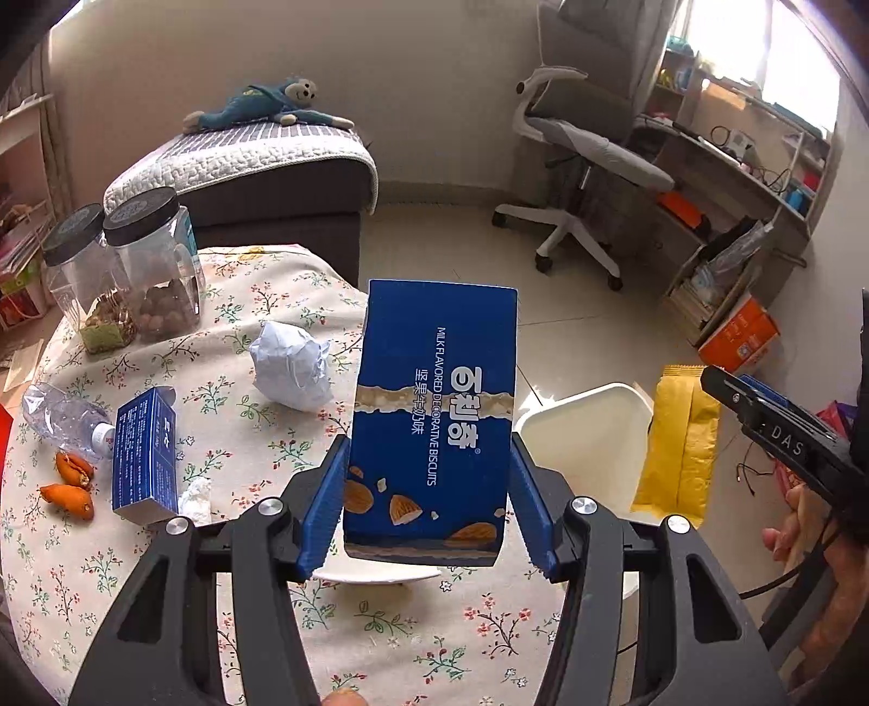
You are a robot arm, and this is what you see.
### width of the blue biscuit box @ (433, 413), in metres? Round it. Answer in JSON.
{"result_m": 0.05}

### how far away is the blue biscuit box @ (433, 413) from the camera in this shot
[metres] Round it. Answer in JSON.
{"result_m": 0.11}

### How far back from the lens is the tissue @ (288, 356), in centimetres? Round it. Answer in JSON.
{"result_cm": 25}

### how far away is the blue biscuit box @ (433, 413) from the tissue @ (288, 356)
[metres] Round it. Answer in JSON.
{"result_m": 0.19}

